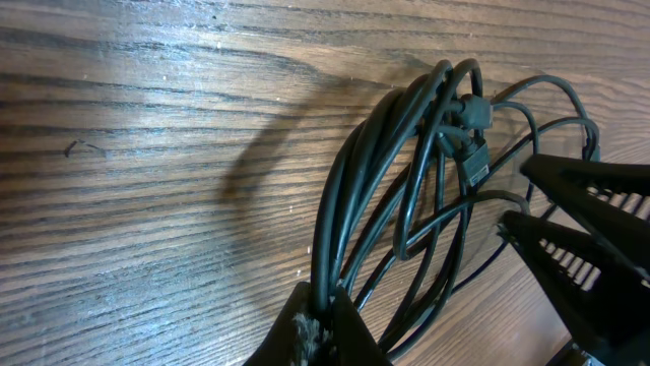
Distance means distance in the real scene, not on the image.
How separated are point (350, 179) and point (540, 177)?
121mm

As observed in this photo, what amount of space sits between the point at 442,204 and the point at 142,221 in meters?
0.147

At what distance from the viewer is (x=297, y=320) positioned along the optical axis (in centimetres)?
7.0

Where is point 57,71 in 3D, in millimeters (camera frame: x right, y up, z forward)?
(-67, 28, 82)

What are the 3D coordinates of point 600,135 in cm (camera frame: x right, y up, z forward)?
(28.1, 4.9, 33.4)

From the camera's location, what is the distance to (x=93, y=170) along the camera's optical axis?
0.091 m

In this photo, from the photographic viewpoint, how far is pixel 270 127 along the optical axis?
0.392 ft

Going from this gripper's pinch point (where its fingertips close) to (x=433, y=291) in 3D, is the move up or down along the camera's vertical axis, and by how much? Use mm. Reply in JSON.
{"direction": "down", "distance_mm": 32}

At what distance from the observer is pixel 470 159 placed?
6.34 inches

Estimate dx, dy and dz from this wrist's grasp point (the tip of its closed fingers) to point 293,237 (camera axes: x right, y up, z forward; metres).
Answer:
(-0.013, 0.012, 0.042)

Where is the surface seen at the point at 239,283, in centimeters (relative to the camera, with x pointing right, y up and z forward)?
(-3.4, -3.9, 12.8)

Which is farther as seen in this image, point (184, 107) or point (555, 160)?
point (555, 160)

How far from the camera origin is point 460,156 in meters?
0.160

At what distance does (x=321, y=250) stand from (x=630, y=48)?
40.6 cm

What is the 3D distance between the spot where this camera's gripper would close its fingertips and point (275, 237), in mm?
44

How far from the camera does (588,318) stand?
0.162m

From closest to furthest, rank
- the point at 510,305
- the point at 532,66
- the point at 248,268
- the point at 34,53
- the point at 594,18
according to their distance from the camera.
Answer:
the point at 34,53, the point at 248,268, the point at 532,66, the point at 594,18, the point at 510,305

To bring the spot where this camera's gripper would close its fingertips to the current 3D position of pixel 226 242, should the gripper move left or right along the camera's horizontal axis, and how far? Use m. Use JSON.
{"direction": "left", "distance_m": 0.035}

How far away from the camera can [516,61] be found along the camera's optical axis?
0.206 m

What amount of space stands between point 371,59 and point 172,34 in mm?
78

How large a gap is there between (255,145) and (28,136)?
6.1cm

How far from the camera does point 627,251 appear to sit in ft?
0.424

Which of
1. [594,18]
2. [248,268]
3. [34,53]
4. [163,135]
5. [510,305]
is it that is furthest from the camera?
[510,305]

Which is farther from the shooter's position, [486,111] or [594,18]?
[594,18]

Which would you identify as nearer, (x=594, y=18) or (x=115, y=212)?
(x=115, y=212)

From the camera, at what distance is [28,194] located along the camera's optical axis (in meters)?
0.084
